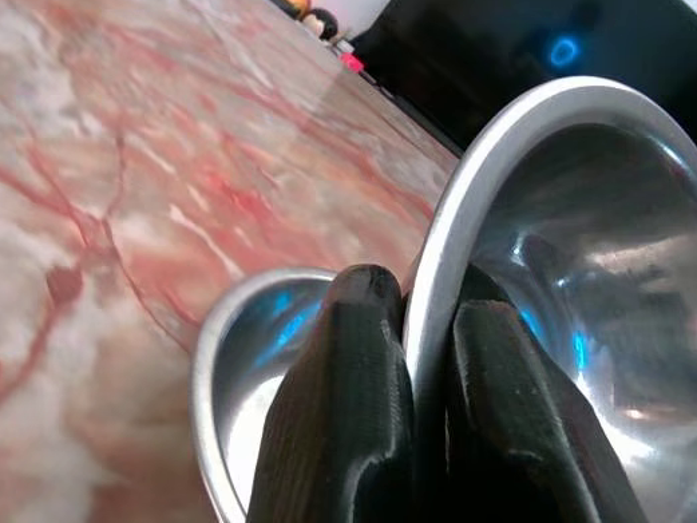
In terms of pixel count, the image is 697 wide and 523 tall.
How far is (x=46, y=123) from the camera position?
295 mm

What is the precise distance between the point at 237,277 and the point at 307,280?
6.2 cm

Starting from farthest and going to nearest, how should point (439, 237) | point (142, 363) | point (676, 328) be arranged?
point (142, 363)
point (676, 328)
point (439, 237)

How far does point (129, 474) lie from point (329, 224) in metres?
0.260

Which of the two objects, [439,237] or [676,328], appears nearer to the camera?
[439,237]

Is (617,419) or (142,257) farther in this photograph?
(142,257)

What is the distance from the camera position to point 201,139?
1.274ft

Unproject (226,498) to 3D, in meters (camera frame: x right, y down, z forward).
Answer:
(-0.035, 0.068, 0.158)

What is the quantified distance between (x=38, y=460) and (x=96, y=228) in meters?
0.121

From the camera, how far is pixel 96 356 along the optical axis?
0.689ft

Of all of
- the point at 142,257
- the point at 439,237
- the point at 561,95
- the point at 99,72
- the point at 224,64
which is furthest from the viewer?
the point at 224,64

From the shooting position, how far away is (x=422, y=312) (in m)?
0.075

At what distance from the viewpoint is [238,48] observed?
59.9cm

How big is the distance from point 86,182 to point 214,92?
0.216m

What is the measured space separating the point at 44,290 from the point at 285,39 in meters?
0.640

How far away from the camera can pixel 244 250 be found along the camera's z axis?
1.056 ft

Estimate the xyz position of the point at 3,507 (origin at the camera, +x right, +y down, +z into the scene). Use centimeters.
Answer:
(-9.8, 7.0, 15.7)

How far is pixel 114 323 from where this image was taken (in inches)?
8.91

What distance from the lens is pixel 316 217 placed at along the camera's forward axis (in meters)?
0.411

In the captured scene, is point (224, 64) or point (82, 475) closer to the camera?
point (82, 475)

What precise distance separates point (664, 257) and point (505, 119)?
0.280 ft

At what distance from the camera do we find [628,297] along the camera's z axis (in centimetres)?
15.5

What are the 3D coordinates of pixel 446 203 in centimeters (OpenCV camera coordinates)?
(1.5, -0.9, 8.3)
